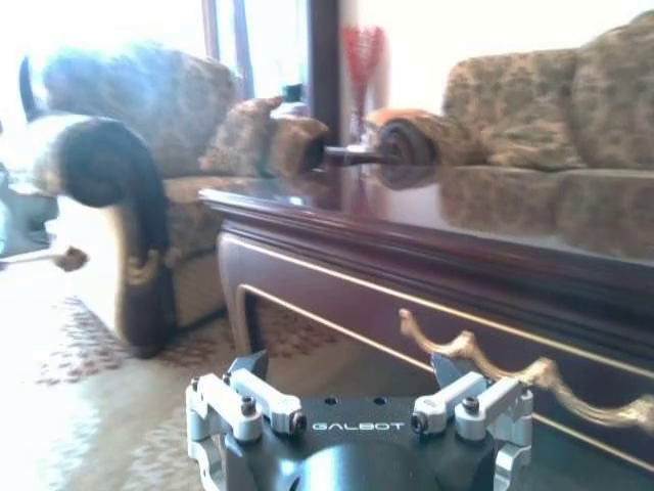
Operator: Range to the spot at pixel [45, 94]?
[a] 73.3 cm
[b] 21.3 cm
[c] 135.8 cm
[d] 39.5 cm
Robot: c
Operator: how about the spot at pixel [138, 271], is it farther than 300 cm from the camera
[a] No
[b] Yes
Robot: a
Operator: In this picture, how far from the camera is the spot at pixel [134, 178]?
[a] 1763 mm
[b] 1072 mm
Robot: b
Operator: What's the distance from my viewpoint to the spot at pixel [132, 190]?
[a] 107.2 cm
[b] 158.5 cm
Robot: a
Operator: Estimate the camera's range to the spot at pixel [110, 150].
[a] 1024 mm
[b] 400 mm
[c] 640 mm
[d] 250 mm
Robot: a
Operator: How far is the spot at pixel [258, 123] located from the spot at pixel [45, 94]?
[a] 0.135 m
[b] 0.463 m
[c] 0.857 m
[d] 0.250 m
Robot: c
